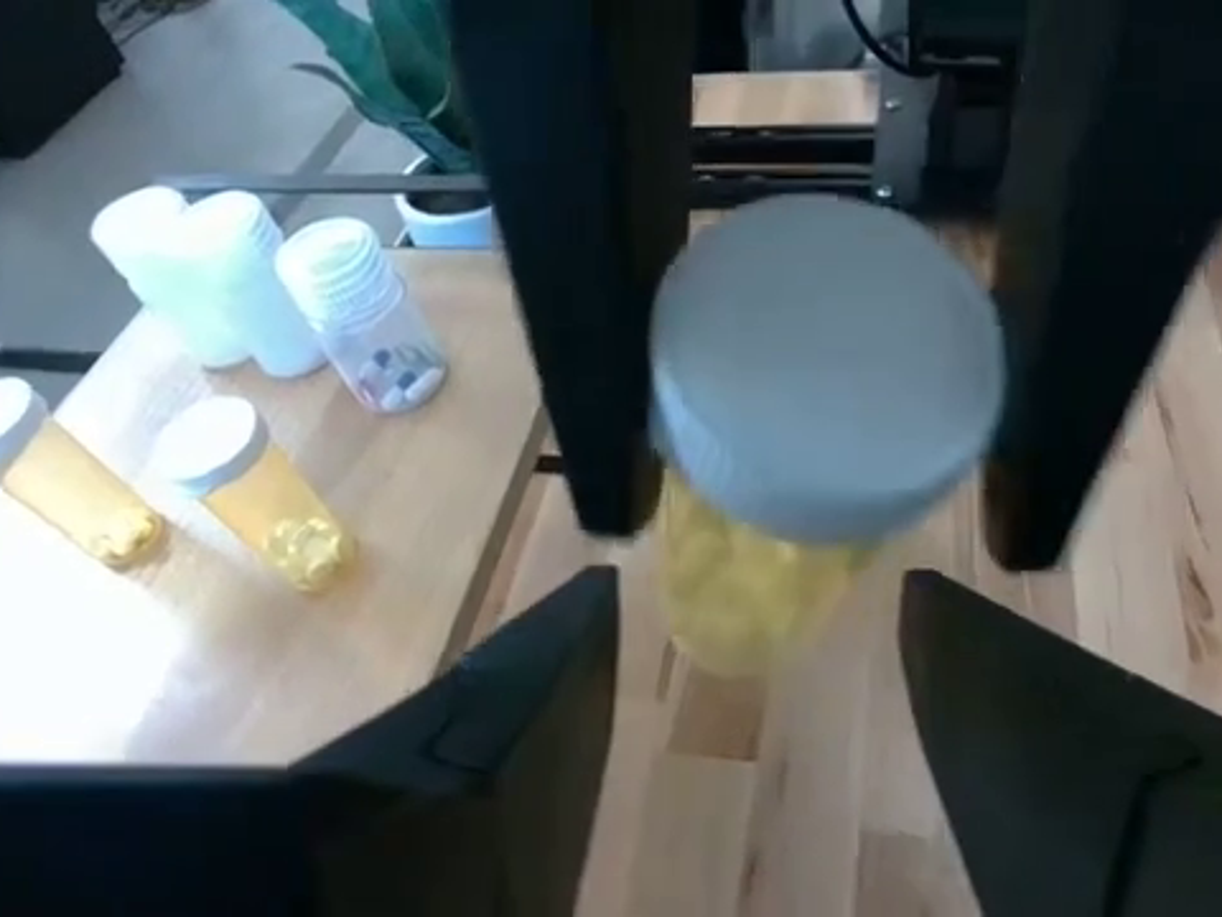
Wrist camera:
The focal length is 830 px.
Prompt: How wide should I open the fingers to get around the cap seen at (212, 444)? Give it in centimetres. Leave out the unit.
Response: 2.8

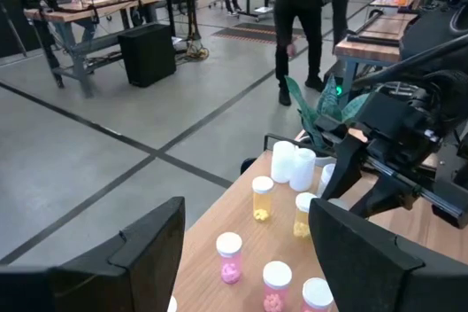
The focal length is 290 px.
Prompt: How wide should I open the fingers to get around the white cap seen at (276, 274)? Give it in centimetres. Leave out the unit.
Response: 2.6

